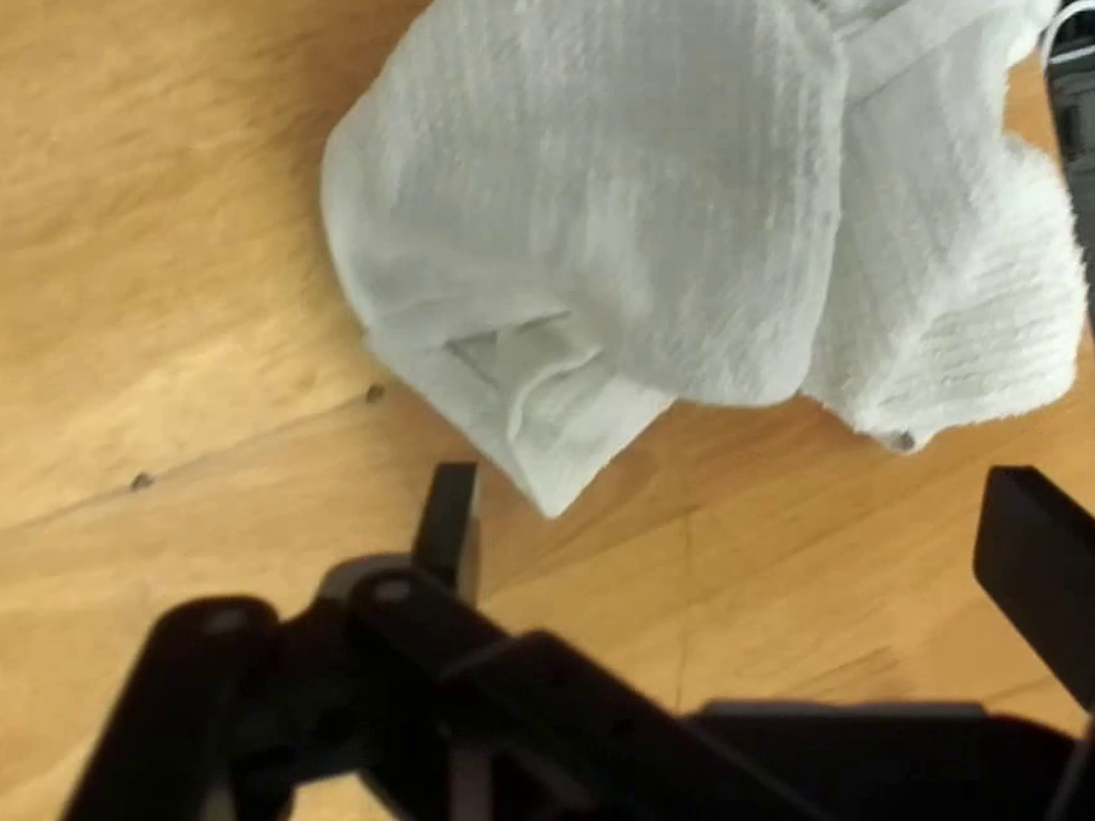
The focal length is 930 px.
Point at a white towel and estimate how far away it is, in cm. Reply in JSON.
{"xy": [686, 194], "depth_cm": 21.1}
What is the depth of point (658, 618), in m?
0.305
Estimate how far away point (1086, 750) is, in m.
0.079
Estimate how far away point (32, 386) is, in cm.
24.8
